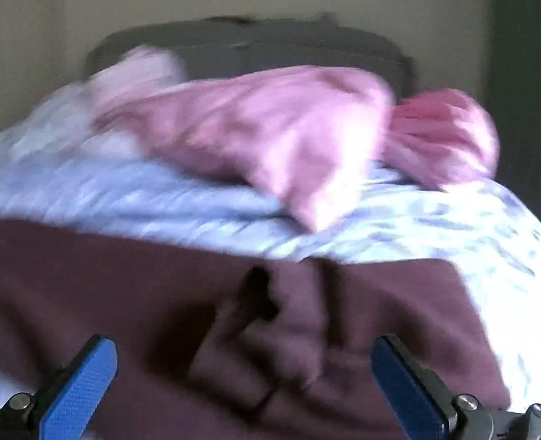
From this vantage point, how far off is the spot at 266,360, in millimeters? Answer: About 197 mm from the camera.
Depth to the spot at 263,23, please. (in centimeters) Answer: Roughly 150.4 cm.
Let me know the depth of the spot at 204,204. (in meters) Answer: Roughly 0.423 m from the viewpoint.
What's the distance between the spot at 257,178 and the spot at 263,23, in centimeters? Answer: That's roughly 149.8 cm.
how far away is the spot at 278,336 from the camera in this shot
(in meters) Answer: 0.207 m, roughly.
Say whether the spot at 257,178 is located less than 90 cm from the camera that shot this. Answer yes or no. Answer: Yes.
